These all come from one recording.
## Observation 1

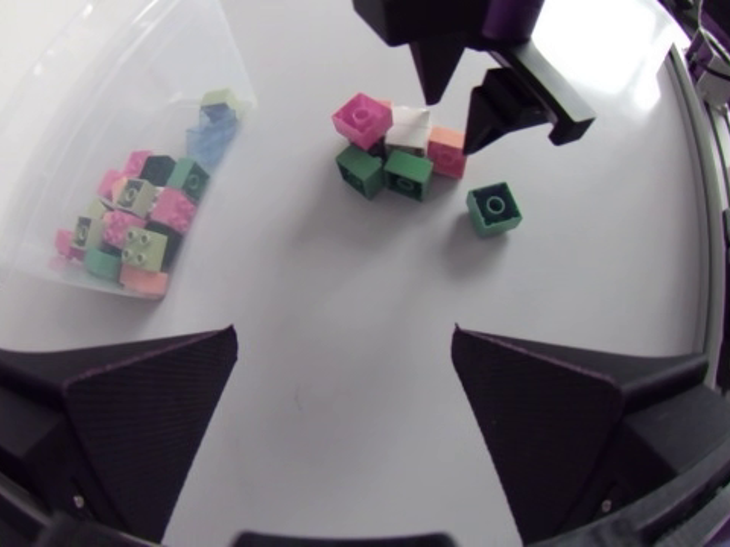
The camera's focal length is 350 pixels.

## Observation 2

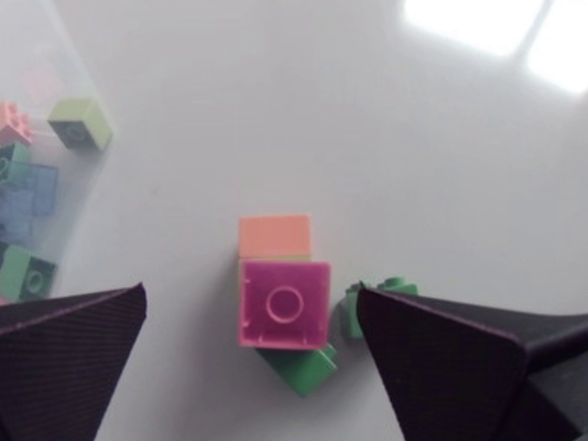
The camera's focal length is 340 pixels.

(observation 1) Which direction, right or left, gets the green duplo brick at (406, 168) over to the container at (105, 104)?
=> Left.
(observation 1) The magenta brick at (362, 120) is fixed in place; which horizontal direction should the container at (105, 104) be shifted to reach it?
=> Right.
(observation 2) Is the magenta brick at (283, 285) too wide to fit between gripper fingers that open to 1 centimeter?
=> Yes.
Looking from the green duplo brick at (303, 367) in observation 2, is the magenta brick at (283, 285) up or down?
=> Up.
